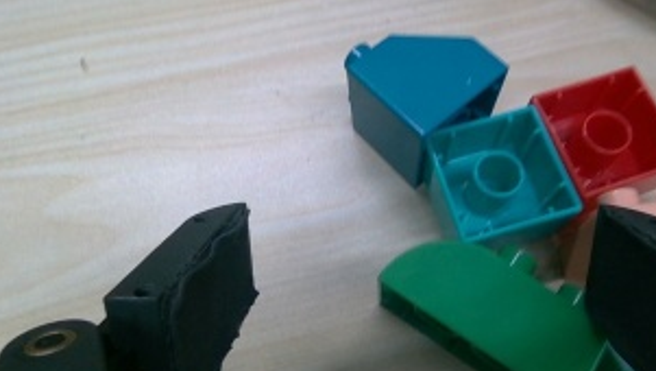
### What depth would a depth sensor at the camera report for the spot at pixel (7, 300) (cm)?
Around 14.6 centimeters

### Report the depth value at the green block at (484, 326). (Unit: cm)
Around 9.5 centimeters

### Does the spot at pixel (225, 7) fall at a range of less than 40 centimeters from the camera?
Yes

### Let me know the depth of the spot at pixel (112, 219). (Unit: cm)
Around 15.2 centimeters

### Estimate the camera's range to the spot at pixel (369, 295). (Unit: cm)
Around 13.2 centimeters

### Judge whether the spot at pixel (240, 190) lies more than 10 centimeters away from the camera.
Yes

